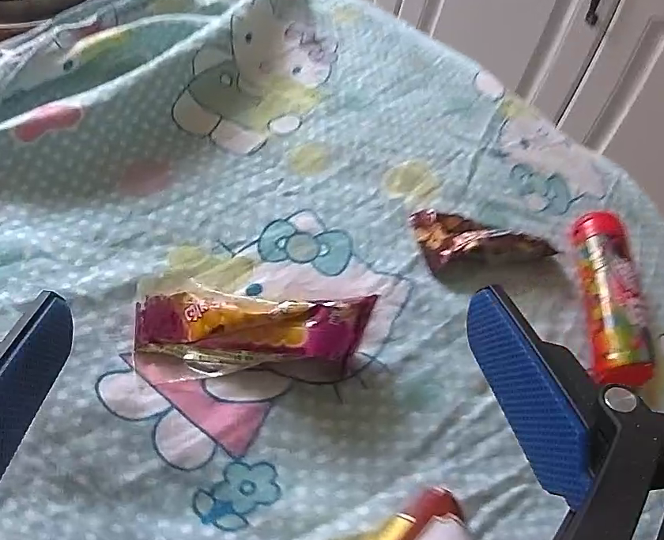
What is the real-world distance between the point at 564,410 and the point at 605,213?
0.201 meters

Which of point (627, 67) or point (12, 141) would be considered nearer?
point (12, 141)

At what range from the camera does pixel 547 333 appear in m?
0.214

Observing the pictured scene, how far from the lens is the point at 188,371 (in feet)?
0.536

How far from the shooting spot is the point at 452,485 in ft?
0.537

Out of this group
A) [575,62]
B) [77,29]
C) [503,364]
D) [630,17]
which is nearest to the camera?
[503,364]

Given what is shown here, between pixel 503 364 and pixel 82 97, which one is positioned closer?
pixel 503 364

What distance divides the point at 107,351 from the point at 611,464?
0.502 feet

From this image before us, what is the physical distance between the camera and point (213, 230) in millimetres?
201

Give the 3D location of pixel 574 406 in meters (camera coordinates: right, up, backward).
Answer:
(0.044, -0.027, -0.079)

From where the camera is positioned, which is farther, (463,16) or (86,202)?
(463,16)

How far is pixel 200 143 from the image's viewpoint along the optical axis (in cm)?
22.7

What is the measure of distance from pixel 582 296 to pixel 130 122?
0.799 ft

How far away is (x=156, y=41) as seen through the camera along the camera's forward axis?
23.9 centimetres

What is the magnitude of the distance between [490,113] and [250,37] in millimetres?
164

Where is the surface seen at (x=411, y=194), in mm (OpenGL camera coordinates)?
(40, 37, -242)

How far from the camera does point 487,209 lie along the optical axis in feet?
0.818

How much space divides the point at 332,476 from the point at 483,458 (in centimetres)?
5.9

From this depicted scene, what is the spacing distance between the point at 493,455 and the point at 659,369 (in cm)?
12.2

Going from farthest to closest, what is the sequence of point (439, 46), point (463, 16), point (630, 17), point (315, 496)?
point (463, 16)
point (630, 17)
point (439, 46)
point (315, 496)

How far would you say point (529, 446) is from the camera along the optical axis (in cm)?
8.9

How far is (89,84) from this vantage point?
0.220 m

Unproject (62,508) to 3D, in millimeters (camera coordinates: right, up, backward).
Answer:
(-79, -81, -124)
